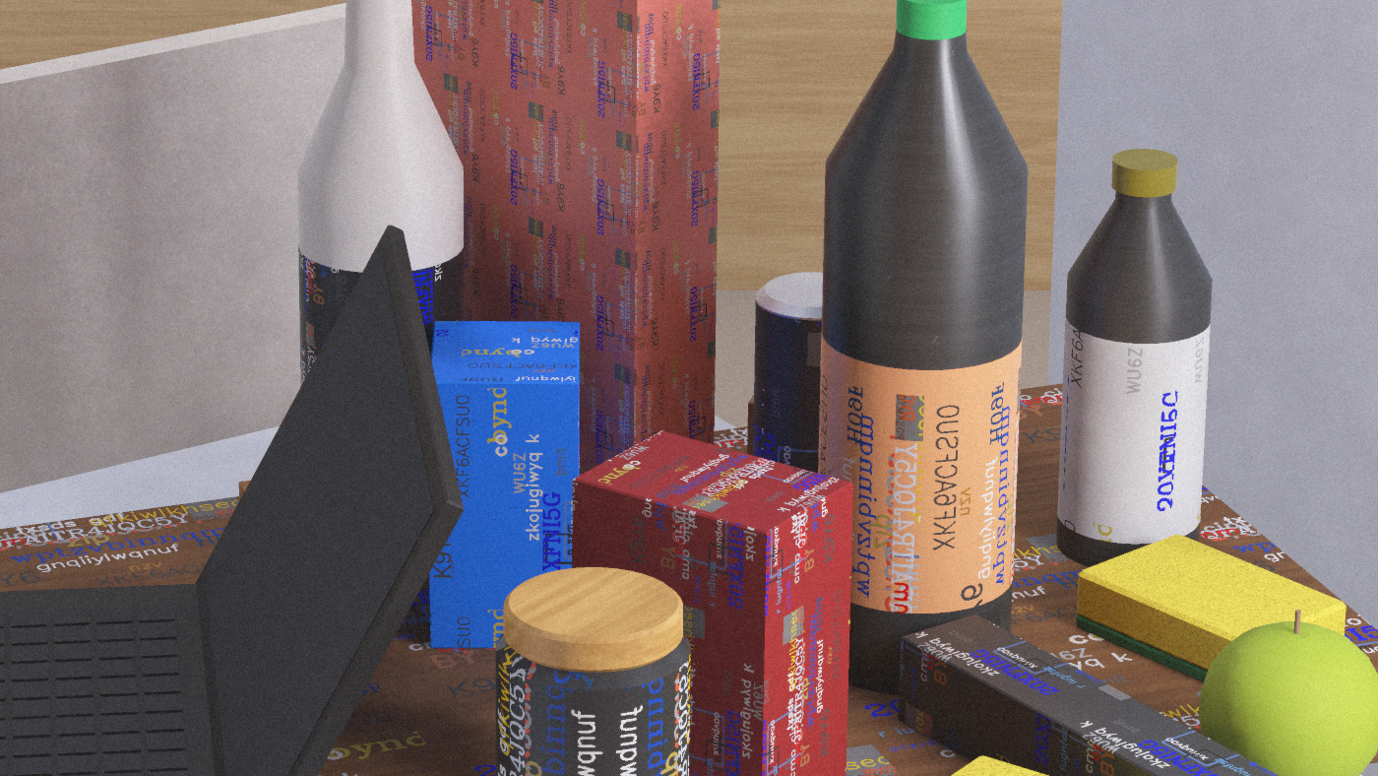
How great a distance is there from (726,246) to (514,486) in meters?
2.62

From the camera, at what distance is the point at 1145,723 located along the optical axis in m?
2.23

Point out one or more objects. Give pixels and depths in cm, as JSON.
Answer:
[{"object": "box", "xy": [504, 467], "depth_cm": 235.5}]

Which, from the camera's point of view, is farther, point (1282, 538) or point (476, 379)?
point (1282, 538)

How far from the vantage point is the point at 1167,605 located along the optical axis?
2.37 meters

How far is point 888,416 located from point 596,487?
0.618ft

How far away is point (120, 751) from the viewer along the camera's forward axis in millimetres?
2258

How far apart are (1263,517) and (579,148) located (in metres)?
0.56

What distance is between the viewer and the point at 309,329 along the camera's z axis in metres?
2.44

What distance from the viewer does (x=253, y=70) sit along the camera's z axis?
8.928 ft

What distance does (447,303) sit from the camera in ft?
7.97

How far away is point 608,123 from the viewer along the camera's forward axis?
2392 millimetres

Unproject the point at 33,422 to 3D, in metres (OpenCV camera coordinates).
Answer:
(-0.335, 0.018, 2.713)

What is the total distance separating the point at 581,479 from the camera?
2.17 meters

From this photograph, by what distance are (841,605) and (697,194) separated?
30.5 centimetres

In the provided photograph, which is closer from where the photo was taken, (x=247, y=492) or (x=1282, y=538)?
(x=247, y=492)

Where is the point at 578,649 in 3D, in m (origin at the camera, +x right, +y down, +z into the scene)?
(-0.042, 0.100, 2.036)

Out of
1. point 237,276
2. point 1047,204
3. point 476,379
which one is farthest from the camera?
point 1047,204
